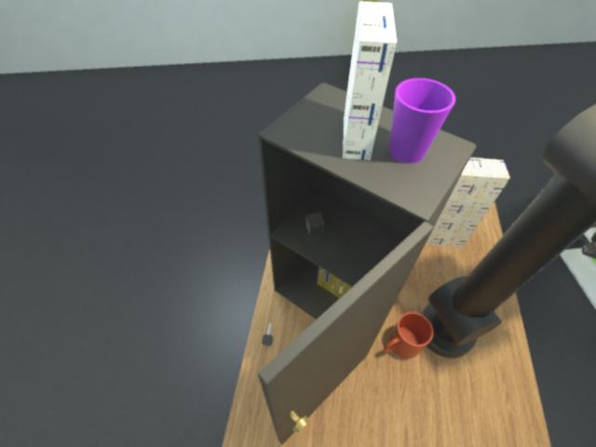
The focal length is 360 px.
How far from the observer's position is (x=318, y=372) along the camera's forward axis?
519 millimetres

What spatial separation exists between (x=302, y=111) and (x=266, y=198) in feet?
0.570

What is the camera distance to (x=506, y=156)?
2454 mm

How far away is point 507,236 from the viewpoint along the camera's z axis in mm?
619

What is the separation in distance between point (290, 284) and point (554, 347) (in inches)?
57.18

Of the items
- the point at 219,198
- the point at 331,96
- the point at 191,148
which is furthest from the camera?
the point at 191,148

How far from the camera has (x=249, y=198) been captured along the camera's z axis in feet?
7.250

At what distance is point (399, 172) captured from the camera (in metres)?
0.512

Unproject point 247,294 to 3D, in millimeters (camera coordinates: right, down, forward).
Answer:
(-258, 362, 1824)

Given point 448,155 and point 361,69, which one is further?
point 448,155

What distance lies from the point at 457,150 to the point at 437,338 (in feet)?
1.723

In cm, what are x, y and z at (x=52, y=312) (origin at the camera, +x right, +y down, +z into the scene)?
(-120.2, 43.6, 176.0)

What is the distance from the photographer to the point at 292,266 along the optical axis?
1.005 meters

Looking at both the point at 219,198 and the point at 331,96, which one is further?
the point at 219,198

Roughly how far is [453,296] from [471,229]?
0.294 m

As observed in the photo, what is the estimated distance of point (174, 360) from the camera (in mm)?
1626

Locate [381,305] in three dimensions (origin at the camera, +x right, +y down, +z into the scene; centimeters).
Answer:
(12.7, 12.5, 54.7)

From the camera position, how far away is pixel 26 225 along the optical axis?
207.4cm

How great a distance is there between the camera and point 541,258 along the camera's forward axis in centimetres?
57.9

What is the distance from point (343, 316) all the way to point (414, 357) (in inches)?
23.13

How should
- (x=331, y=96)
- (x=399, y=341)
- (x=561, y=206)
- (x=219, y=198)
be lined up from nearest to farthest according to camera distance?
(x=561, y=206) < (x=331, y=96) < (x=399, y=341) < (x=219, y=198)

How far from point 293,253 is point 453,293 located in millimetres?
399

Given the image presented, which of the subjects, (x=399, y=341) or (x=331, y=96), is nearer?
(x=331, y=96)
